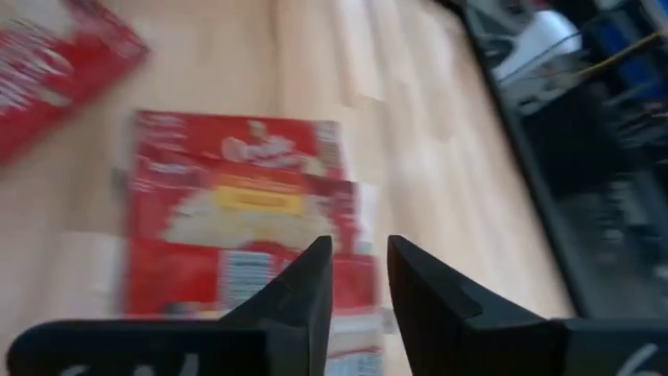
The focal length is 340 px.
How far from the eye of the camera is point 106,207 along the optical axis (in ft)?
0.65

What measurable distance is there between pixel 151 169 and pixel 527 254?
1.416 feet

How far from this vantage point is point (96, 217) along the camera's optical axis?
192 mm

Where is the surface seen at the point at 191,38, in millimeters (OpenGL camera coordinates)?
(-119, 128, -283)

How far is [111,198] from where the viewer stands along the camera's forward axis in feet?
0.66

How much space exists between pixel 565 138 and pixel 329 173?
232.4 cm

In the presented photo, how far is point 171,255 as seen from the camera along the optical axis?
182mm

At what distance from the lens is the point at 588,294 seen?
437 millimetres

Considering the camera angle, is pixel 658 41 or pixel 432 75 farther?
pixel 658 41

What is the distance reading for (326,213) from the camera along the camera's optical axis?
250 millimetres

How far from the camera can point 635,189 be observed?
2.11 meters

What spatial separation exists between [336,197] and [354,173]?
0.07 meters

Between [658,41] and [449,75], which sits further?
[658,41]

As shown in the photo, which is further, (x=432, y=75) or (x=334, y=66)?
(x=432, y=75)

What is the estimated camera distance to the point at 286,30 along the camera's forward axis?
0.35 meters

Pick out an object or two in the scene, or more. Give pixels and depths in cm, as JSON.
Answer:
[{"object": "bag", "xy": [235, 209], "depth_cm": 21.3}]

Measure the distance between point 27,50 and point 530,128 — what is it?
98.94 inches

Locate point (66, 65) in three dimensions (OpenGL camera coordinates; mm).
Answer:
(-166, 77, -208)
